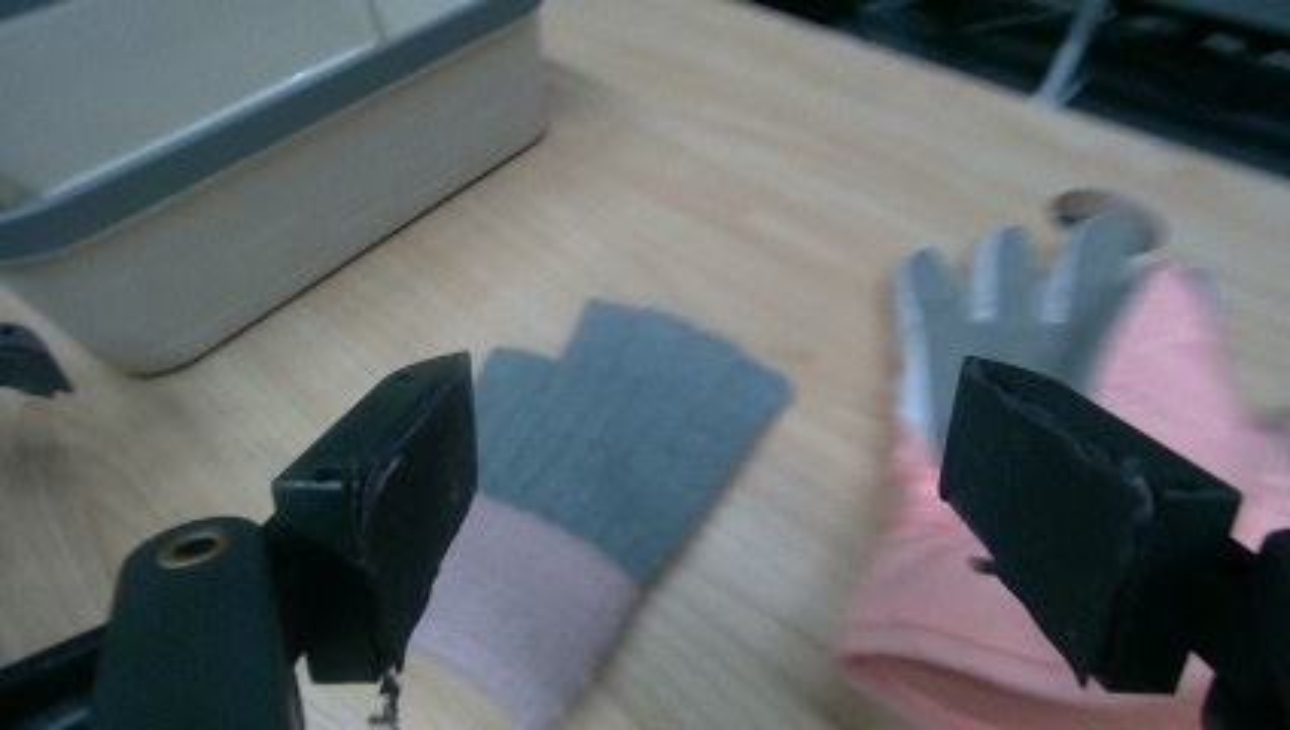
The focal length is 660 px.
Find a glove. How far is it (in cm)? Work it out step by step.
Location: (619, 427)
Endpoints: (443, 658), (677, 321)
Apparent size = √((677 - 443)² + (658 - 321)²) = 410 px
Physical size ≈ 15.1 cm
Depth = focal length · physical size / apparent size = 660 · 15.1 / 410 = 24.3 cm
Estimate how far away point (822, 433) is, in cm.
25.3
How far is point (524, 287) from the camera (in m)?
0.304
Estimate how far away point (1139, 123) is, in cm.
142.5
